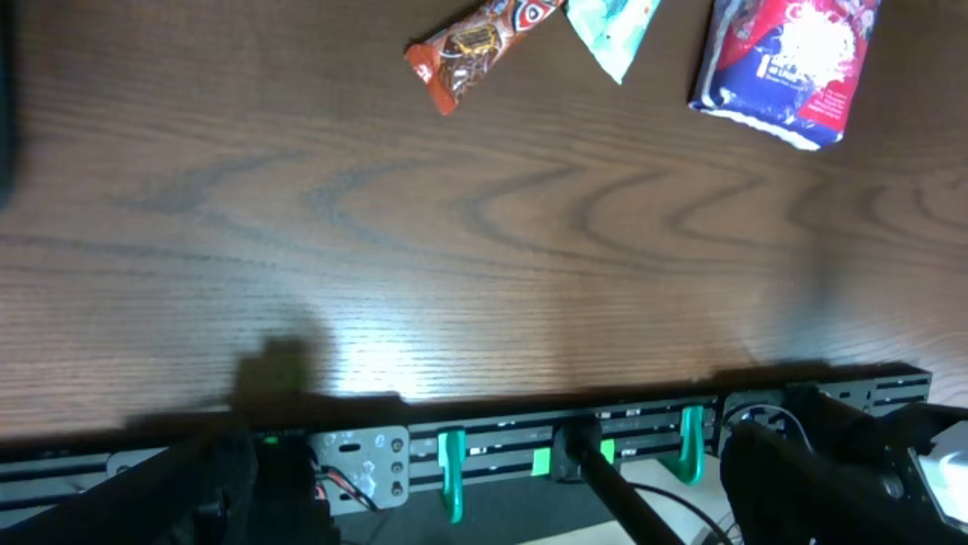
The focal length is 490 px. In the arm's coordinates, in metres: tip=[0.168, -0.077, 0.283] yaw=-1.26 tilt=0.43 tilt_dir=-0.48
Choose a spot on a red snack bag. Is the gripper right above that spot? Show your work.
Red snack bag: at (456, 58)
Spot straight below the gripper: (367, 257)
Offset right in the picture ≈ 0.064 m
Offset up in the picture ≈ 0.143 m
Picture right, in the arm's axes = (cos(yaw), sin(yaw)) = (cos(-1.26), sin(-1.26)) = (0.306, -0.952)
Picture up, in the arm's axes = (-sin(yaw), cos(yaw)) = (0.952, 0.306)
Move = offset right × picture right + offset up × picture up = 0.064 × (0.306, -0.952) + 0.143 × (0.952, 0.306) = (0.156, -0.017) m
Goal = tip + move = (0.168, -0.077) + (0.156, -0.017) = (0.324, -0.094) m
Distance to move = √(0.156² + (-0.017)²) = 0.157 m
Lined up (within 0.02 m)? 0.157 ≥ 0.02, so no
